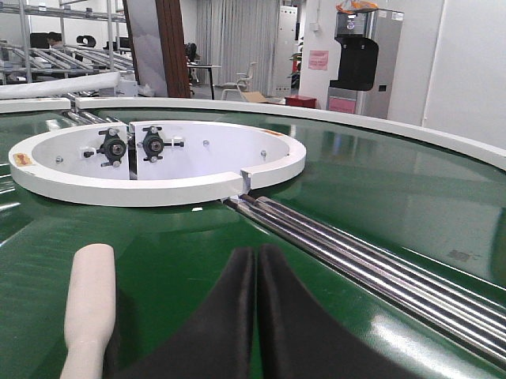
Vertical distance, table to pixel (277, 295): 0.206 meters
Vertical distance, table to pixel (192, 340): 0.207 meters
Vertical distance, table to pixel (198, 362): 0.209 meters
